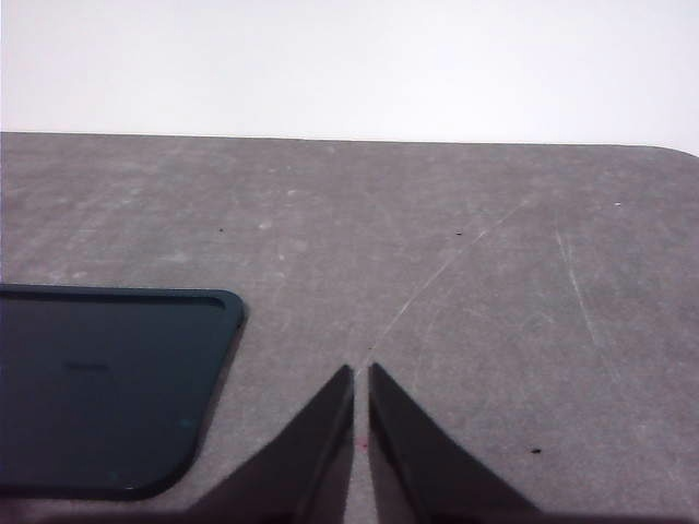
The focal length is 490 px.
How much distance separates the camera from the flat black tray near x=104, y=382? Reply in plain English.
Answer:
It's roughly 29.1 cm from the lens.
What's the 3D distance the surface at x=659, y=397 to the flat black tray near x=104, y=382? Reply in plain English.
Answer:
Estimated: 33.0 cm.
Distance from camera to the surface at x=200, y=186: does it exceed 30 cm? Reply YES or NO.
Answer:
YES.
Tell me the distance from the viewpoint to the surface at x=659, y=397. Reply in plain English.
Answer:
Looks like 29.8 cm.
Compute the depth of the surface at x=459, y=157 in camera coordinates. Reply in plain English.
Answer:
Looks like 67.4 cm.
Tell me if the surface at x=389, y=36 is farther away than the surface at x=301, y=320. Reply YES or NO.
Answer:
YES.
